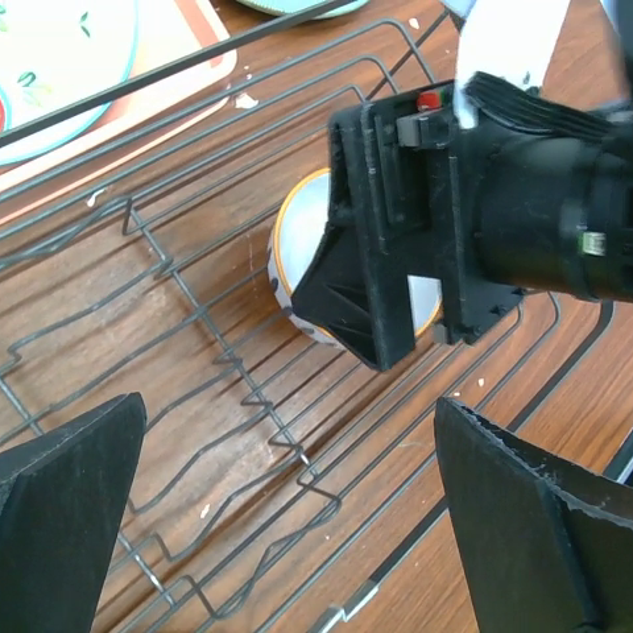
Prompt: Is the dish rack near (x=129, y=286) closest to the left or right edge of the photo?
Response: Left

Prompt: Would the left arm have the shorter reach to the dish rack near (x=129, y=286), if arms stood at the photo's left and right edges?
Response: Yes

